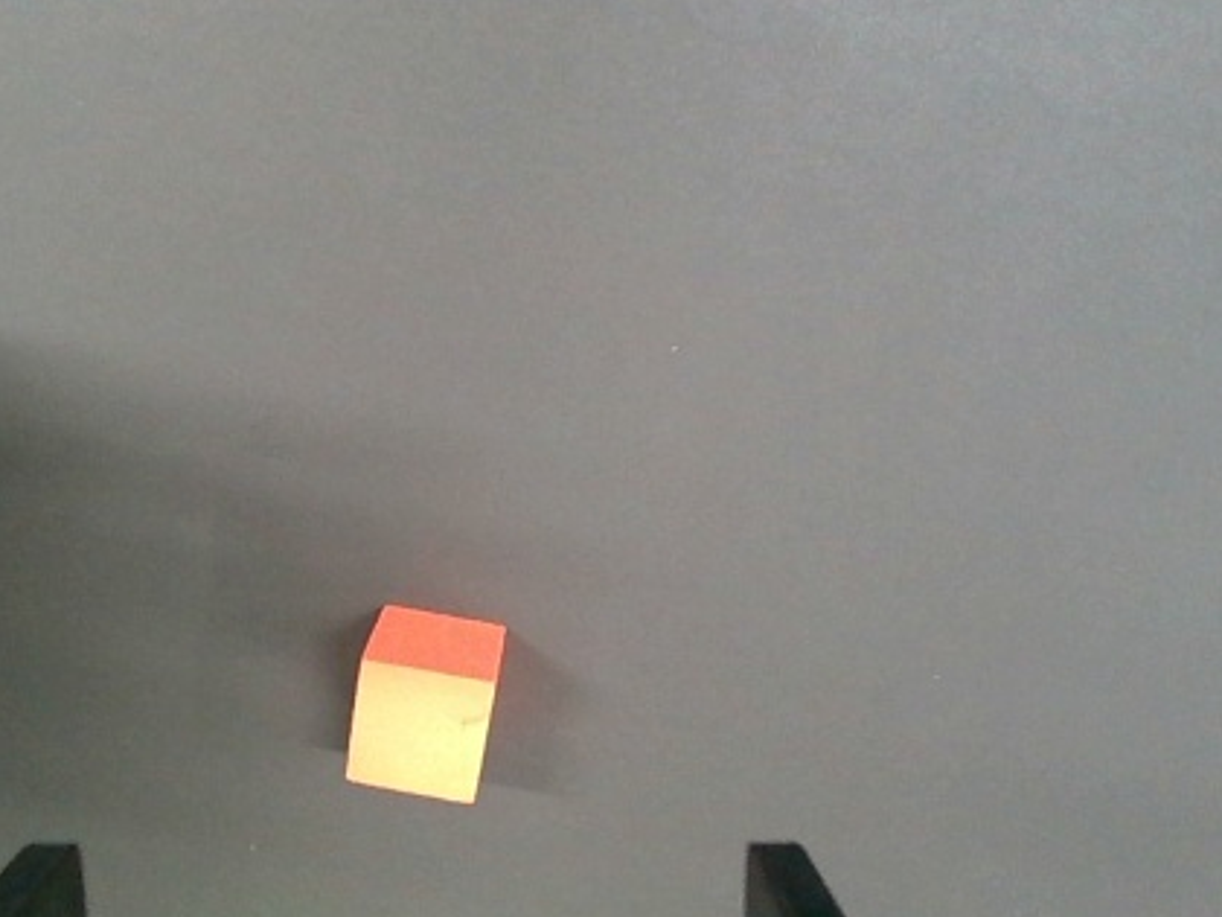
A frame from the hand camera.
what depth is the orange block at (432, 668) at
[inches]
Approximately 19.3 in
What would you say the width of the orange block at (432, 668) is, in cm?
Approximately 5.8 cm
